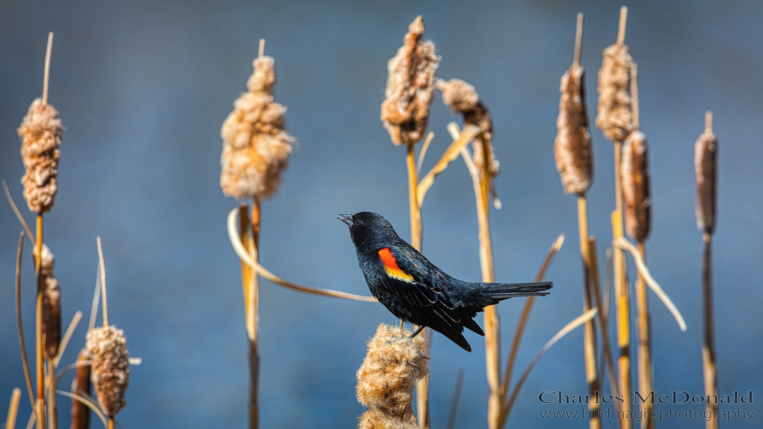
From the image, estimate how long the red-winged blackbird really is. In metres, please. 0.194
the depth at the red-winged blackbird? In metres, please. 0.572
